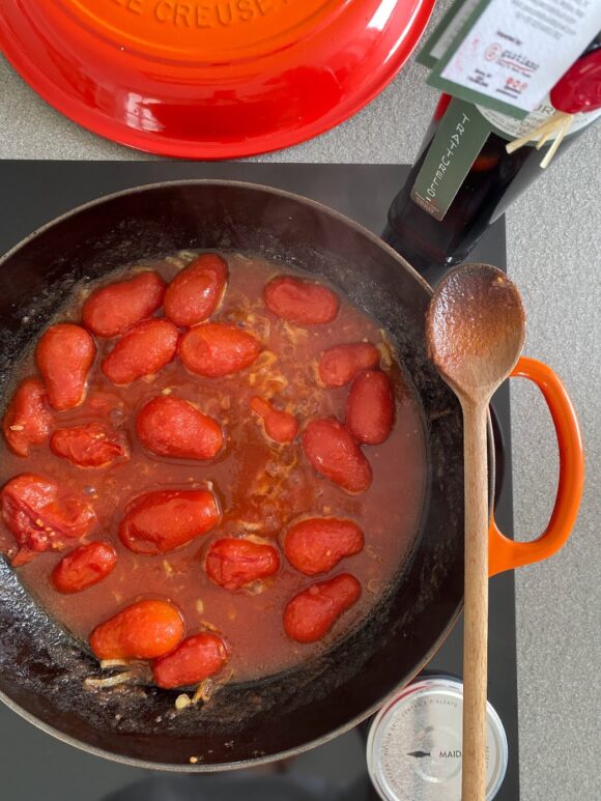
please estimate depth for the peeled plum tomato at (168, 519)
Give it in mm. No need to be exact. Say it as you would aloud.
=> six hundred fourteen millimetres
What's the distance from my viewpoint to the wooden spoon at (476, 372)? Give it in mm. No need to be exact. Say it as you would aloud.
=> five hundred sixty-nine millimetres
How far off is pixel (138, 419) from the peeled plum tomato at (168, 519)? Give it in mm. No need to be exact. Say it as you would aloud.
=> sixty-one millimetres
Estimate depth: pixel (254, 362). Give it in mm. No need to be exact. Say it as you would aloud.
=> six hundred forty-eight millimetres
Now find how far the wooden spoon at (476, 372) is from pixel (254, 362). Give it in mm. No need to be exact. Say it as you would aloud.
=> one hundred forty-one millimetres
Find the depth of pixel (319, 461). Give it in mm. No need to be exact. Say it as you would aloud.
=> six hundred thirty millimetres
